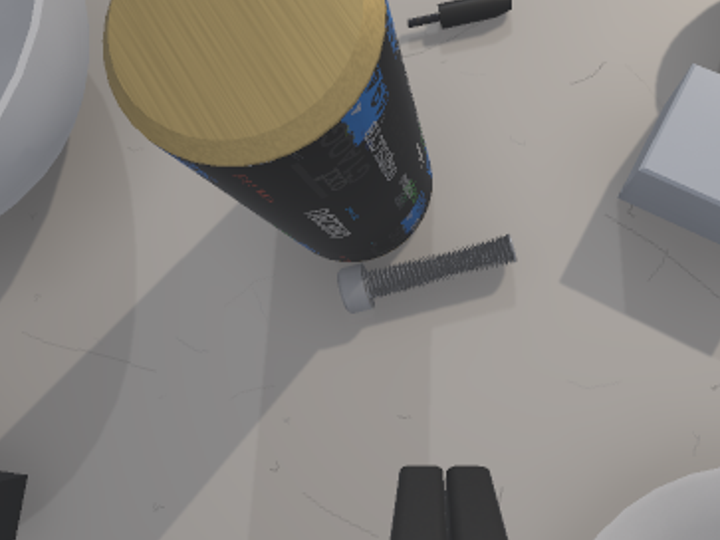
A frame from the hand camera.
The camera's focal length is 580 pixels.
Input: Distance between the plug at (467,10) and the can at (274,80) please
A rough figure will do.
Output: Approximately 0.15 m.
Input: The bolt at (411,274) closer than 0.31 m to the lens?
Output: Yep
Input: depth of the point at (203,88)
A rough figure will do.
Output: It's 0.13 m away.
